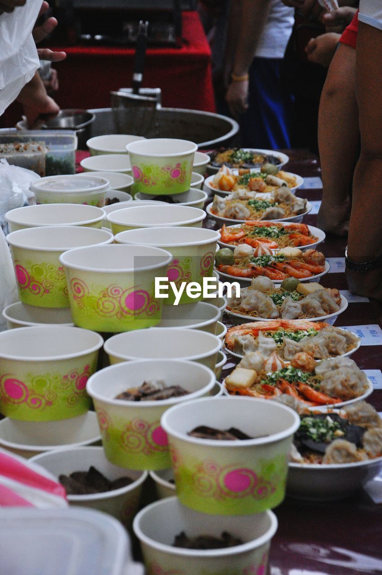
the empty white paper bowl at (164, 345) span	0.5 ft
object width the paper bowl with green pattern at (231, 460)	0.4 ft
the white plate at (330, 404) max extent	0.6 ft
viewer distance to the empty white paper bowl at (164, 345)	4.2 ft
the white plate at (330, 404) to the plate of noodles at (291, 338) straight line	0.7 ft
